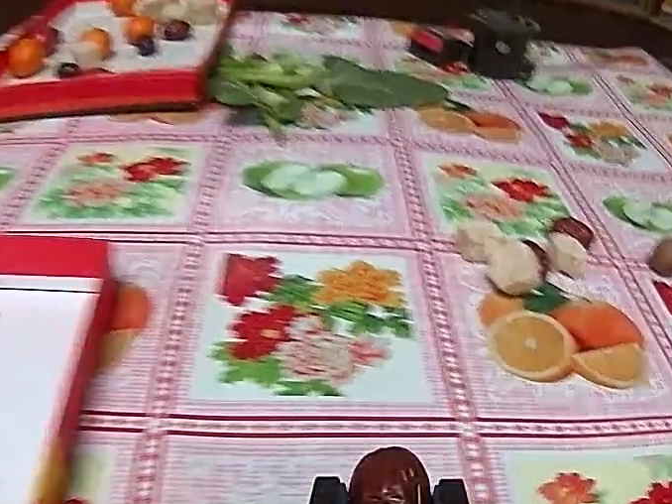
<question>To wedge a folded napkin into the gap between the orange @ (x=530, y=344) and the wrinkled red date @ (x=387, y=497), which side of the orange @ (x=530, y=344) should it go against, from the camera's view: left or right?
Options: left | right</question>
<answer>left</answer>
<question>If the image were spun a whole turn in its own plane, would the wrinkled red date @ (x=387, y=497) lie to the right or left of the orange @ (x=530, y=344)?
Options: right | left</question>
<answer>left</answer>
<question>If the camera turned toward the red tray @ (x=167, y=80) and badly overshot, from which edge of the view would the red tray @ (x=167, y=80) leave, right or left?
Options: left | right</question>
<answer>right</answer>
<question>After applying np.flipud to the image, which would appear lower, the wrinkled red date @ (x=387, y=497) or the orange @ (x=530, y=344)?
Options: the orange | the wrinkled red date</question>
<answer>the orange</answer>
